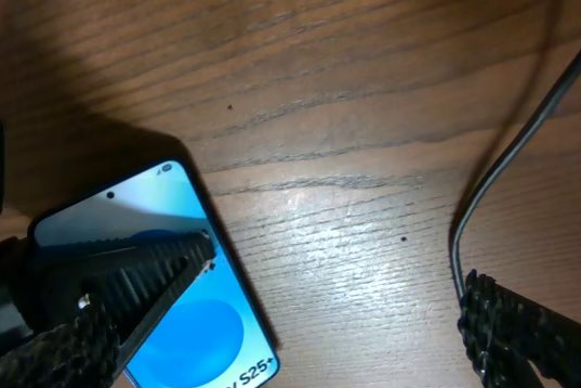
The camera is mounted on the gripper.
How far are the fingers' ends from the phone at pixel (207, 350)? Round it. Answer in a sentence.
The distance from the fingertips to the phone at pixel (207, 350) is 12cm.
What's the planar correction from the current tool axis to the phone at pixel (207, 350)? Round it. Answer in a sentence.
In gripper coordinates, pointing the fingers straight at the phone at pixel (207, 350) calls for a shift of 4cm to the left and 9cm down.
